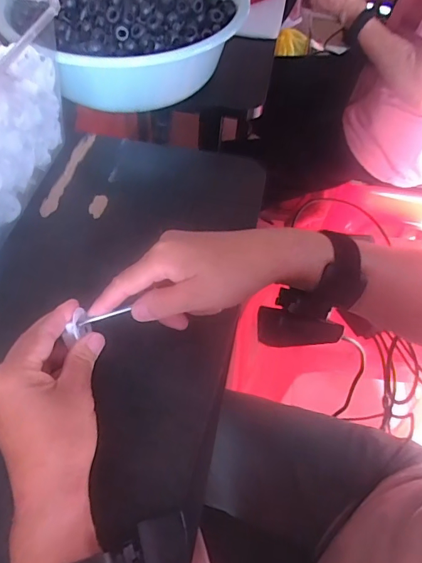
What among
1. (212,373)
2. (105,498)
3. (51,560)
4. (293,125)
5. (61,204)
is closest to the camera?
(51,560)

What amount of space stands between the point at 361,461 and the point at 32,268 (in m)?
0.386

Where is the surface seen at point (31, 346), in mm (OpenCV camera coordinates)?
(-121, 44, 291)

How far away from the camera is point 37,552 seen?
8.98 inches

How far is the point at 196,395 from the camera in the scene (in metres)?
0.343

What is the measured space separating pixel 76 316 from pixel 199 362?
4.12 inches

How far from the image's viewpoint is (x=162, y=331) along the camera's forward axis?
365 millimetres

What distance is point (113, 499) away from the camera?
12.02 inches

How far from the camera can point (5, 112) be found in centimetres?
37.6

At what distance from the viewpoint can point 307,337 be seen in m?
0.363

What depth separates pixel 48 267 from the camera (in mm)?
393

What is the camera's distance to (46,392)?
0.271 metres

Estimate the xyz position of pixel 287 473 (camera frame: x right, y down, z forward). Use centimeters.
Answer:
(7.9, 20.0, 46.1)

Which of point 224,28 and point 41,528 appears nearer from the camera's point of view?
point 41,528

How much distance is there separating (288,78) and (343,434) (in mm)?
943

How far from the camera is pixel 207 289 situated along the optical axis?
0.313 metres

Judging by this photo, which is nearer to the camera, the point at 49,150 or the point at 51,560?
the point at 51,560

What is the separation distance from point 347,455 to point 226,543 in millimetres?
159

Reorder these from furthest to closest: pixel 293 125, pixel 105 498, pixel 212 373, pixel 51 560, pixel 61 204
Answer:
pixel 293 125 → pixel 61 204 → pixel 212 373 → pixel 105 498 → pixel 51 560

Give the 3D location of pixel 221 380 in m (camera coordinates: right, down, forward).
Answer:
(0.008, 0.079, 0.349)

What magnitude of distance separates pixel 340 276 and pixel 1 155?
0.311 metres

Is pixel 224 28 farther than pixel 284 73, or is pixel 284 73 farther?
pixel 284 73

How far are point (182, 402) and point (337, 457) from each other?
0.226 m
